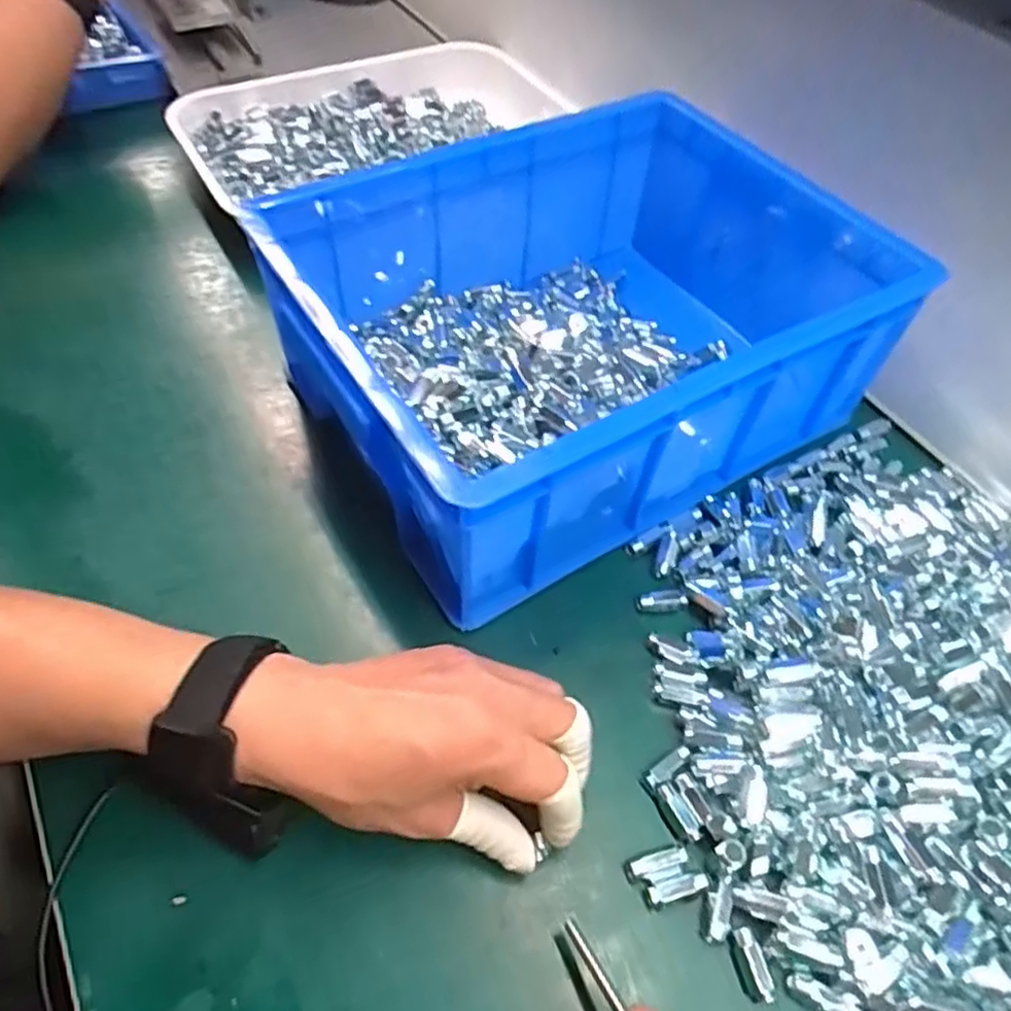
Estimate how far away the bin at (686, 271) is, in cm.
47.3
